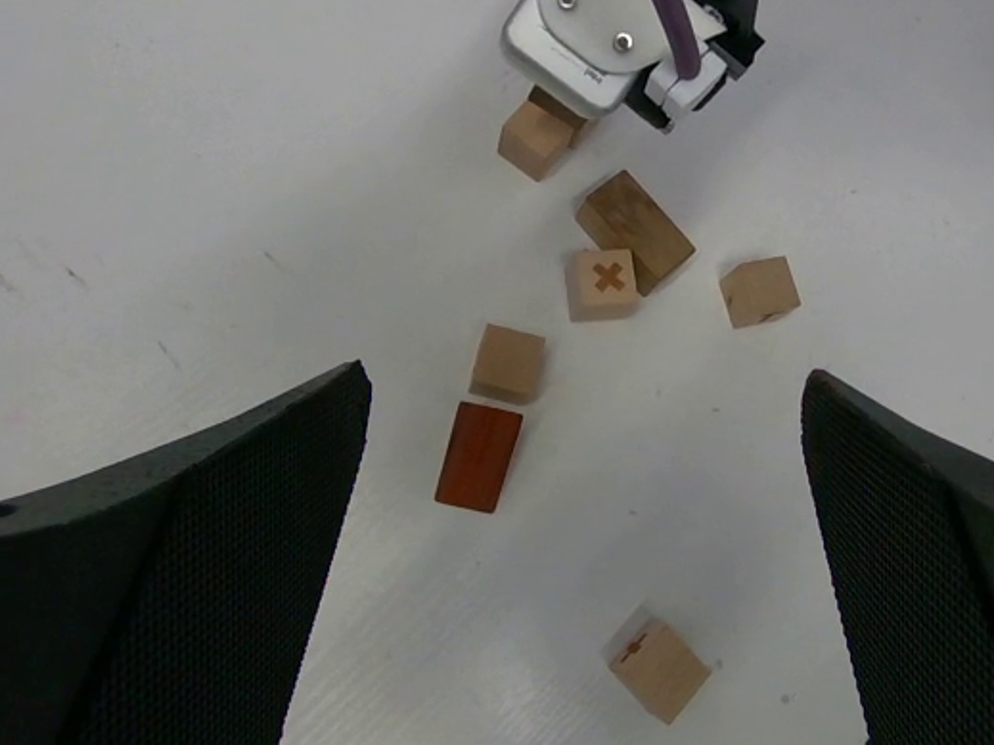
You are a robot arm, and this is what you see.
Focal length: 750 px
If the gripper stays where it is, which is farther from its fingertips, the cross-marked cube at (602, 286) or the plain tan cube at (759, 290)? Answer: plain tan cube
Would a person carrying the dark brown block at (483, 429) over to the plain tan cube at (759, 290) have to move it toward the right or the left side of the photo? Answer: right
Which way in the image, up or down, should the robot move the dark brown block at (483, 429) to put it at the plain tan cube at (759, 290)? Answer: up
